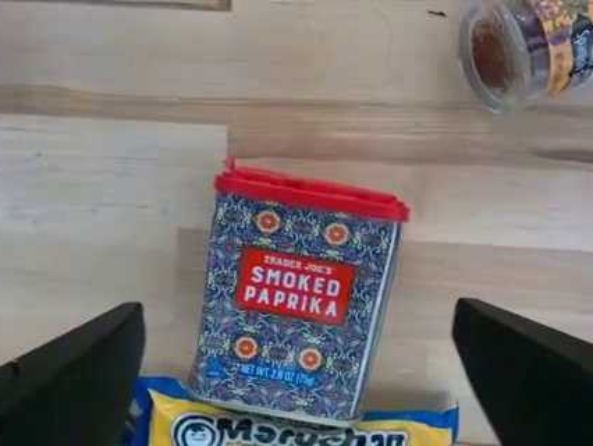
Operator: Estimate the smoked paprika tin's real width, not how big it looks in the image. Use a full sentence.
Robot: The width of the smoked paprika tin is 58 mm.
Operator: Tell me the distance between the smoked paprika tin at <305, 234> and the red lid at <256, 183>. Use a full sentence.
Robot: The distance from the smoked paprika tin at <305, 234> to the red lid at <256, 183> is 22 mm.
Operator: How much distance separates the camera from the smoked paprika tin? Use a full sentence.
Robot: The smoked paprika tin lies at roughly 142 mm from the camera.
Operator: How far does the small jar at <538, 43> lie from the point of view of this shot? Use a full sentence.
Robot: The depth of the small jar at <538, 43> is 144 mm.
